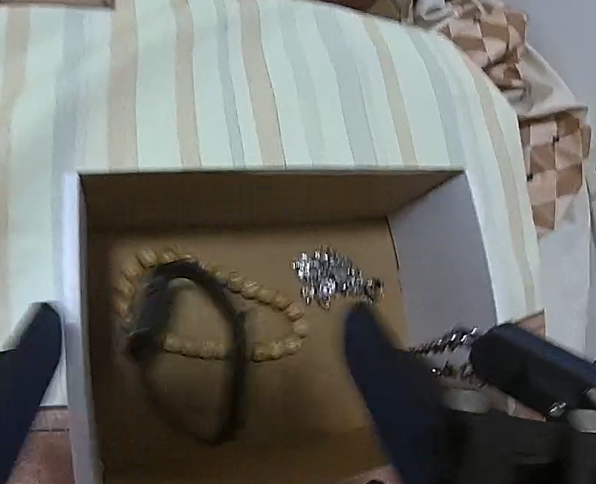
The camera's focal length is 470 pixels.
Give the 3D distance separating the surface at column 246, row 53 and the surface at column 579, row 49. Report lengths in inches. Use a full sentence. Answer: The estimated distance from the surface at column 579, row 49 to the surface at column 246, row 53 is 30.1 in.
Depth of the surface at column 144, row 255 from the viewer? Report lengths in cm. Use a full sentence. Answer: The distance between the lens and the surface at column 144, row 255 is 20.8 cm.
